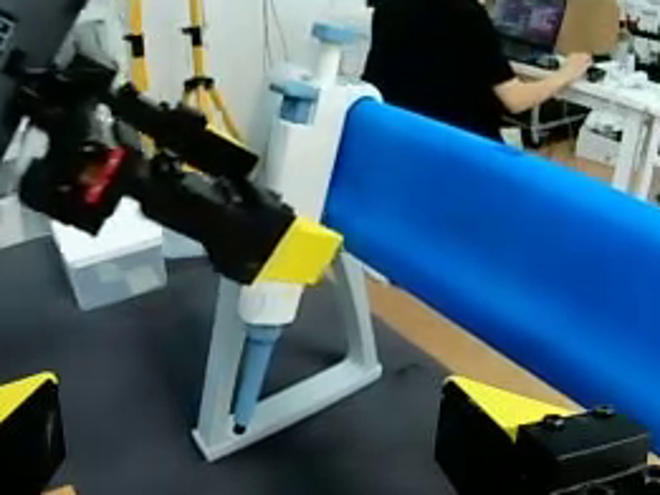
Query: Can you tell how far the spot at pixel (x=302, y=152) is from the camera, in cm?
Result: 22.7 cm.
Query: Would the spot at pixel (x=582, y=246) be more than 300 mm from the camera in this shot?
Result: Nope.
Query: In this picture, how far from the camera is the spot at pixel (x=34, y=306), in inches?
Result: 20.0 in.
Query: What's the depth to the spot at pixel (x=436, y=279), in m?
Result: 0.209 m.
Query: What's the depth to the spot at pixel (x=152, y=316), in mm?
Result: 510 mm.
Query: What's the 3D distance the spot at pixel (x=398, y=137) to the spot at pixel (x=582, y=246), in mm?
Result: 92 mm.
